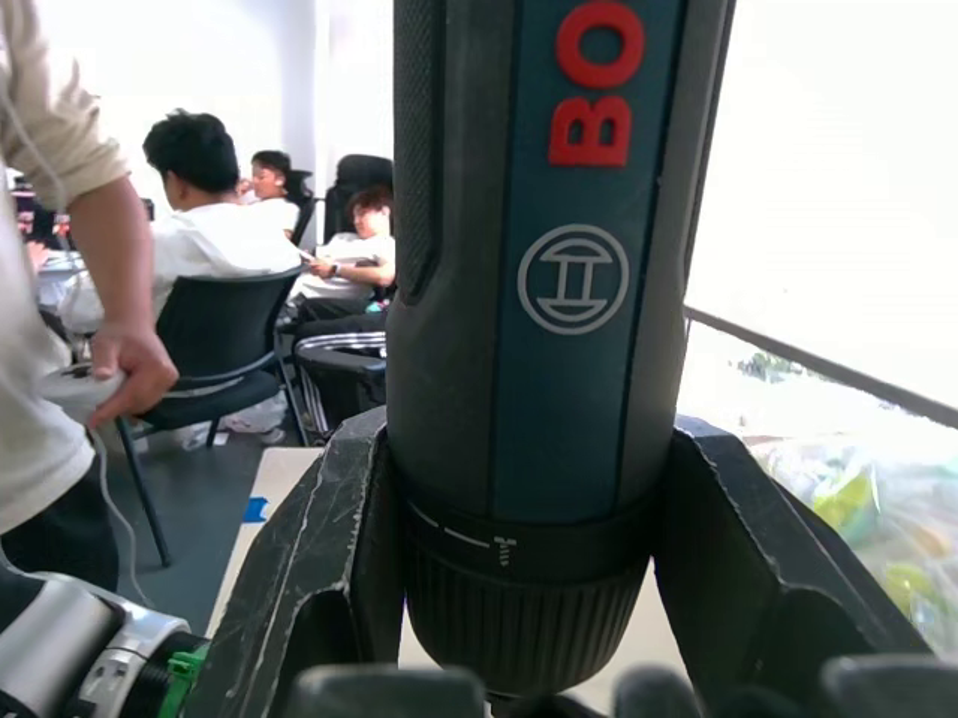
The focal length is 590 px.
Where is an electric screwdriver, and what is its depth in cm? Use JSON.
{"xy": [554, 120], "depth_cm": 5.7}
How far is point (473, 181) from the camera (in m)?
0.06
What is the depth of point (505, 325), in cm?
6.3
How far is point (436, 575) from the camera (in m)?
0.08
